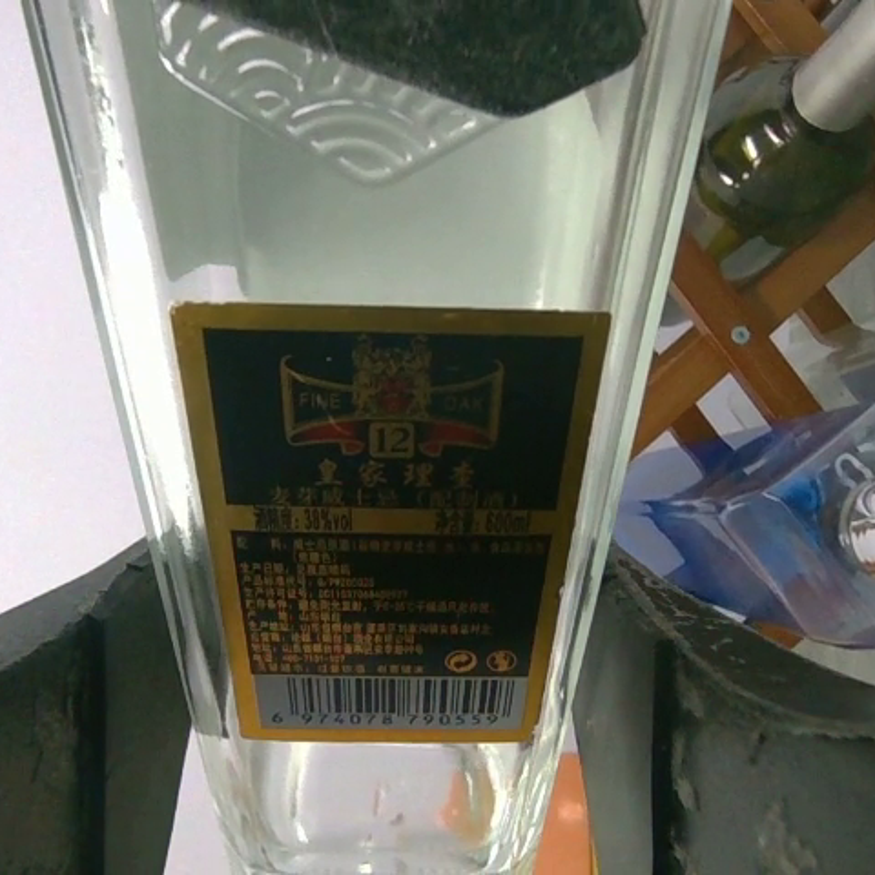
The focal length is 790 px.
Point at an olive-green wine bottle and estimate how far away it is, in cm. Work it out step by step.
Location: (788, 141)
Endpoints: (776, 59), (871, 154)
Span in pixels = √((871 − 776)² + (154 − 59)²) = 134 px
Real span ≈ 5.2 cm
Distance from the camera = focal length × real span ÷ span in pixels = 790 × 5.2 ÷ 134 = 30.7 cm
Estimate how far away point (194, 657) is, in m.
0.108
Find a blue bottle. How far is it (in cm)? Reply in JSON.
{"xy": [826, 529], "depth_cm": 23.3}
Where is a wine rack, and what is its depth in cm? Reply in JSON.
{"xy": [724, 347], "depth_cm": 33.2}
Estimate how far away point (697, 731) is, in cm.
7.5
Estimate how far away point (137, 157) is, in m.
0.071
